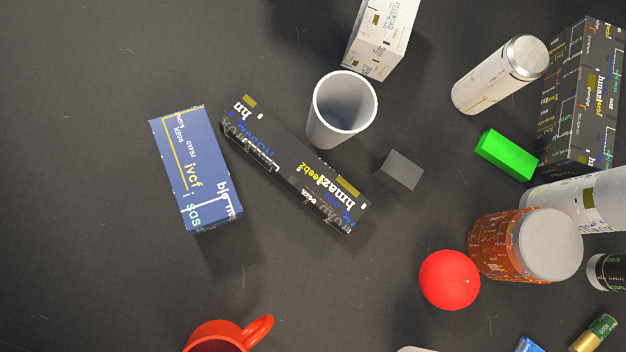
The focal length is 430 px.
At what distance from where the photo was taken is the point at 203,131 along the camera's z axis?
0.452m

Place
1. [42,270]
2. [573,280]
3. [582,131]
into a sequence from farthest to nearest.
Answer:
1. [573,280]
2. [582,131]
3. [42,270]

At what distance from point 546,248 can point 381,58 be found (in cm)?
28.8

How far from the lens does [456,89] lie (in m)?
0.579

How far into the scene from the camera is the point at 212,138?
0.452 metres

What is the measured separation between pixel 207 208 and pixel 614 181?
1.389 feet

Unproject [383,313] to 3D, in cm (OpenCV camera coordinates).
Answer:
(8.7, 16.9, 52.3)

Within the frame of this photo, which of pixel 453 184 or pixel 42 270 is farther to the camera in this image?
pixel 453 184

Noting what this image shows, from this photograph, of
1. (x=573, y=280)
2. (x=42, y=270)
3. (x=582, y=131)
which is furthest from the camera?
(x=573, y=280)

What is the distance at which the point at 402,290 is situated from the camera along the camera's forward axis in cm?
53.3

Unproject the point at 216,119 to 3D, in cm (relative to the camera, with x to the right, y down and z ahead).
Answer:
(-12.0, -7.1, 53.1)

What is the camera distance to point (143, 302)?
1.562ft

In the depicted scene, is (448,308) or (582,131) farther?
(582,131)

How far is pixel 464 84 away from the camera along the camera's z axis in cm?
55.7

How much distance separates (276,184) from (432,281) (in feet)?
0.714

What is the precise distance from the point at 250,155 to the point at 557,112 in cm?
41.8

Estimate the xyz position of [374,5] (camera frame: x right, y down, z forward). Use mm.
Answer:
(75, -206, 513)

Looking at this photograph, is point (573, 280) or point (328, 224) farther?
point (573, 280)

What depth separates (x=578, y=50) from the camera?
22.66 inches

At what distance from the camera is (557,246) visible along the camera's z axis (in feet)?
1.524

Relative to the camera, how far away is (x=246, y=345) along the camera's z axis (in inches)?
15.88

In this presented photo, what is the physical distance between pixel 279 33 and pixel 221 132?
0.158 meters

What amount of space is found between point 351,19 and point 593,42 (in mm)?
327
